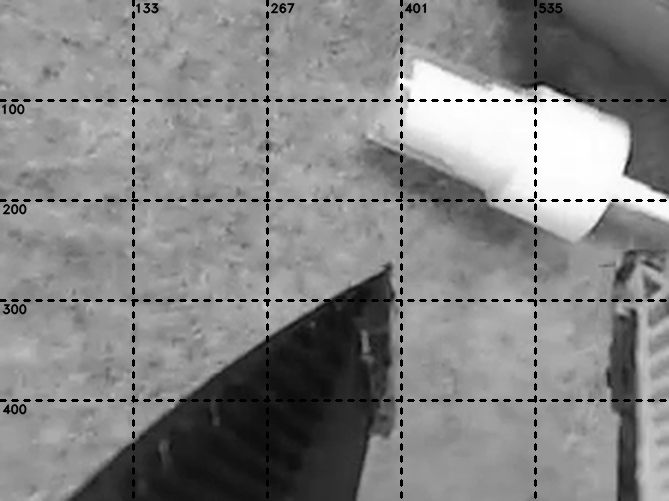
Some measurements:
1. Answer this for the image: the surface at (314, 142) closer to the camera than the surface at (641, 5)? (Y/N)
N
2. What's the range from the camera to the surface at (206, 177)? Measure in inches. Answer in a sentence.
It's roughly 6.9 inches from the lens.
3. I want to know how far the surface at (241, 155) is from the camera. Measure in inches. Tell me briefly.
6.9 inches.
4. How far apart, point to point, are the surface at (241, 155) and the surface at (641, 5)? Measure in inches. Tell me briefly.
2.8 inches
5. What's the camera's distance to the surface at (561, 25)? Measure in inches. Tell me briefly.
Roughly 7.1 inches from the viewpoint.
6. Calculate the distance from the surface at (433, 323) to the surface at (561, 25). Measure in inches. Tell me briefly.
Close to 2.4 inches.
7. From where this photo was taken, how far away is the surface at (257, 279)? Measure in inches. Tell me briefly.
Maybe 7.0 inches.
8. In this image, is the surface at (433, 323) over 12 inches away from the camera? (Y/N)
N
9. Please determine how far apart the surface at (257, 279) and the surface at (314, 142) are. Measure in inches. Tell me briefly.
Approximately 1.0 inches.
